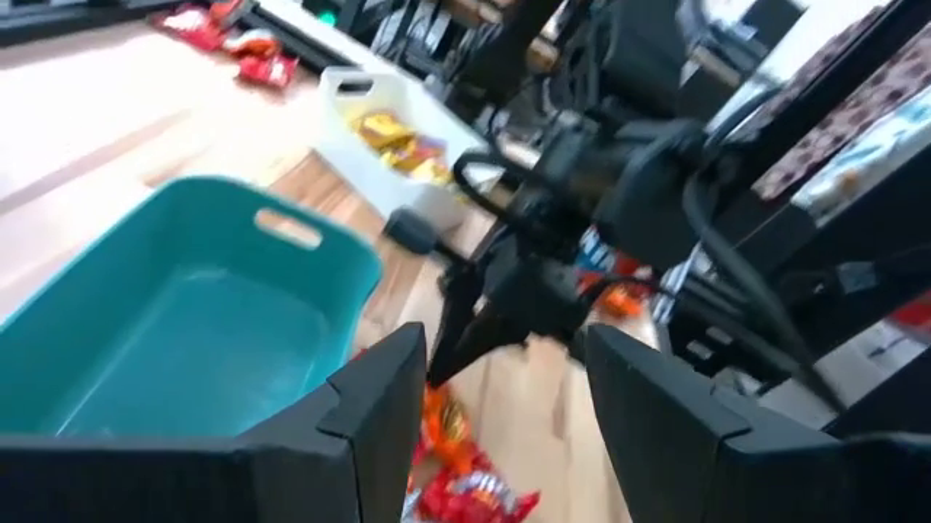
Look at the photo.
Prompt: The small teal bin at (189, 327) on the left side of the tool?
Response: Yes.

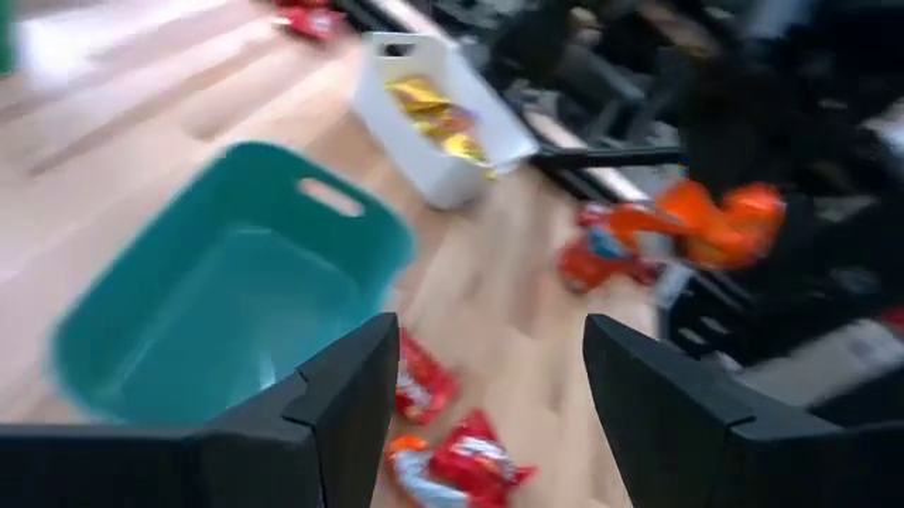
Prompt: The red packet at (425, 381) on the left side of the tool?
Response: Yes.

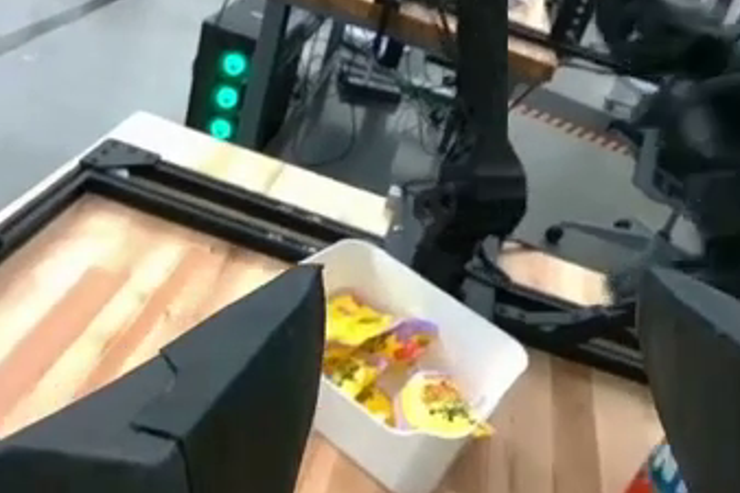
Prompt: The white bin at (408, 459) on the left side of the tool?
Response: Yes.

